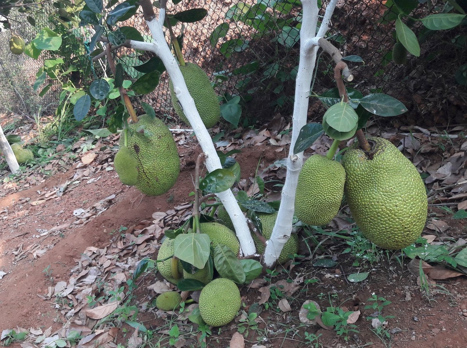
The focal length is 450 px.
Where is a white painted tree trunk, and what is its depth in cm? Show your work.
Pixel: (197, 125)
Edges: (148, 20), (253, 252)
Apparent span = sqrt((253 - 148)^2 + (252 - 20)^2) = 255 px
Real span ≈ 99.2 cm
Depth = focal length * real span / apparent span = 450 * 99.2 / 255 = 175.1 cm
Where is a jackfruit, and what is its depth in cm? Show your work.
Pixel: (385, 194)
Edges: (368, 137), (405, 246)
Apparent span = sqrt((405 - 368)^2 + (246 - 137)^2) = 115 px
Real span ≈ 35.2 cm
Depth = focal length * real span / apparent span = 450 * 35.2 / 115 = 137.7 cm
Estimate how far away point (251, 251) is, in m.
1.914
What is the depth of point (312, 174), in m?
1.469
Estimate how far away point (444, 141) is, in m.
2.286
